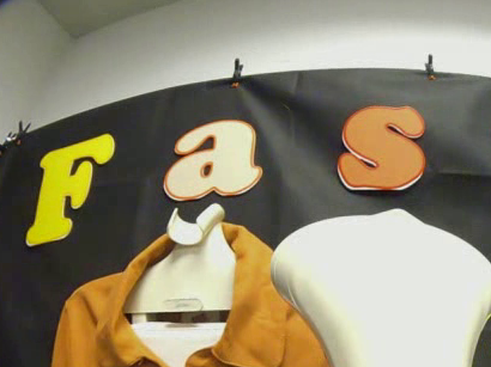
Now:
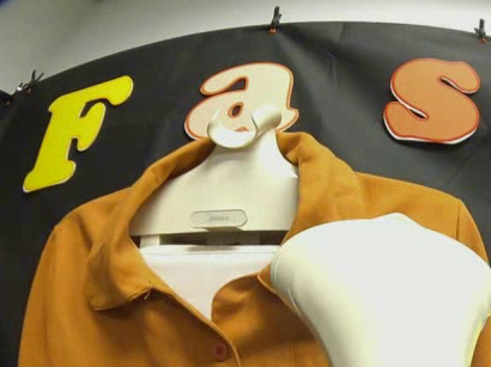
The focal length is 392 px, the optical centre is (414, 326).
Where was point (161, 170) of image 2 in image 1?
[139, 264]
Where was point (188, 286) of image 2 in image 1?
[168, 353]
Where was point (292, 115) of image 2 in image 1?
[256, 173]
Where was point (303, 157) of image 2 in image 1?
[239, 253]
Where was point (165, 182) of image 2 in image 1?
[144, 272]
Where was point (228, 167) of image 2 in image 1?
[187, 260]
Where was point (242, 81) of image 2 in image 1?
[210, 140]
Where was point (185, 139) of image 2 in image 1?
[163, 203]
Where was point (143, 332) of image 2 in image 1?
out of view
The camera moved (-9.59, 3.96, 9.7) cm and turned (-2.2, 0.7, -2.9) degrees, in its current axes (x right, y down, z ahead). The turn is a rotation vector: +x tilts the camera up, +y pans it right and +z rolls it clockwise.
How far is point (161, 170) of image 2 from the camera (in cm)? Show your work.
In image 1: (139, 264)
Lens distortion: too large to triangulate
Estimated depth ≈ 24.8 cm
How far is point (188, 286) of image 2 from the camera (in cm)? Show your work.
In image 1: (168, 353)
Lens distortion: too large to triangulate
Estimated depth ≈ 24.8 cm
